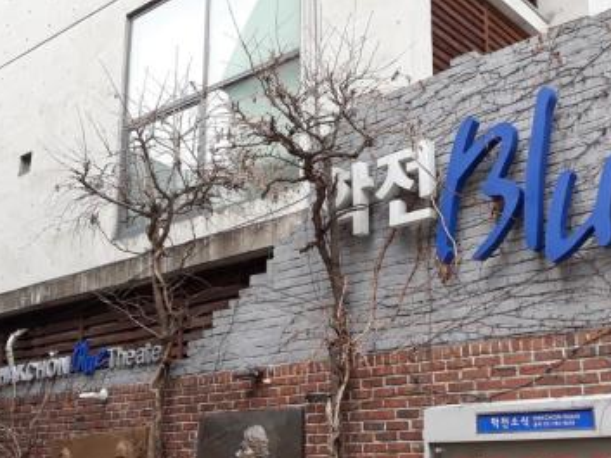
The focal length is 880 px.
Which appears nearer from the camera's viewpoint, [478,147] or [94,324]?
[478,147]

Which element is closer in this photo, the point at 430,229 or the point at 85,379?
the point at 430,229

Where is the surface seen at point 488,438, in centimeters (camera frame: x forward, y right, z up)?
(580, 123, -140)

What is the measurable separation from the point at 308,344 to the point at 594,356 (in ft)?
8.22

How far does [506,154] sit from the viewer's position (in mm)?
6334

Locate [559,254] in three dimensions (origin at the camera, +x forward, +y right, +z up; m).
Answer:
(5.73, 1.67, -0.17)

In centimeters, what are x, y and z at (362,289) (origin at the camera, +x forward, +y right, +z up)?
(706, 46, -49)

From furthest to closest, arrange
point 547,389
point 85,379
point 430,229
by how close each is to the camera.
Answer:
point 85,379
point 430,229
point 547,389

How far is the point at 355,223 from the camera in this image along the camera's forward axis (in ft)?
23.4

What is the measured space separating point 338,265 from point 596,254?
2156mm

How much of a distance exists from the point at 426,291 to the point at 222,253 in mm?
2723

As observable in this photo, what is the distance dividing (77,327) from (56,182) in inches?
86.5

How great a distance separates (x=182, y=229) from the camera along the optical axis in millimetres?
9599

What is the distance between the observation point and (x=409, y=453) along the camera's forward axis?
20.8 ft

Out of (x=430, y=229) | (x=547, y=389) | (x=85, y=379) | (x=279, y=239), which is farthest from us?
(x=85, y=379)

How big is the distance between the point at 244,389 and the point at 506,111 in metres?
3.26

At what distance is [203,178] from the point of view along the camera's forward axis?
350 inches

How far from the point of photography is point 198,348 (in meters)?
8.29

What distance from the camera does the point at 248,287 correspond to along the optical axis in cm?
818

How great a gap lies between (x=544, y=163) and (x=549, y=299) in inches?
37.9

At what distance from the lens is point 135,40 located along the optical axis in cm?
1131

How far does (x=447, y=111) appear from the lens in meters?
7.05
